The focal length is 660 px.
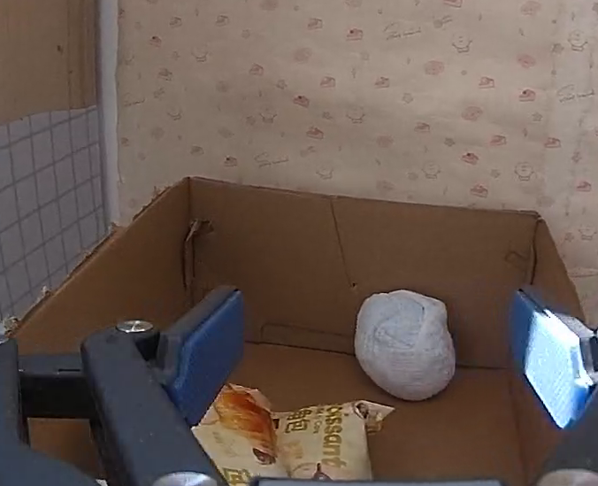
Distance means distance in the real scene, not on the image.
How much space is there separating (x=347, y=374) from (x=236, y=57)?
212 mm

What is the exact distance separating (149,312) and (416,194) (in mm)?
180

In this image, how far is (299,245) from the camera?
405mm

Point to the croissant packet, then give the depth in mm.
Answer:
(297, 441), 297 mm

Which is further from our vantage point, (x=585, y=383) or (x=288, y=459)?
(x=288, y=459)

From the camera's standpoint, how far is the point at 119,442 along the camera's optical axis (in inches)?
2.93

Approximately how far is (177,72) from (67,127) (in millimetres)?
85

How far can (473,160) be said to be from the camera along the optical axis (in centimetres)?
39.1

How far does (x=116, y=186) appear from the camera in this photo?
1.563 ft

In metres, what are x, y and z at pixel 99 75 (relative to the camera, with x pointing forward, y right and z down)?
(0.441, -0.143, -0.113)

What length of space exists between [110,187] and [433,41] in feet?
0.84

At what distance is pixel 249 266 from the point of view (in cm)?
41.9

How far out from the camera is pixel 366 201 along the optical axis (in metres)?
0.39

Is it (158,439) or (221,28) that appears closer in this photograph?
(158,439)

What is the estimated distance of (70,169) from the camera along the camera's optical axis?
43.3cm

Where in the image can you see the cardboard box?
(350, 235)

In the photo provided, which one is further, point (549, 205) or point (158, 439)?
point (549, 205)

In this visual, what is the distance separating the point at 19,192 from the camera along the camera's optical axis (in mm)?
382

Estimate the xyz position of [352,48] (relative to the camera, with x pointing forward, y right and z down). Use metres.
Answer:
(0.383, 0.031, -0.116)

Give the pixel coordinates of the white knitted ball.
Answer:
(404, 343)
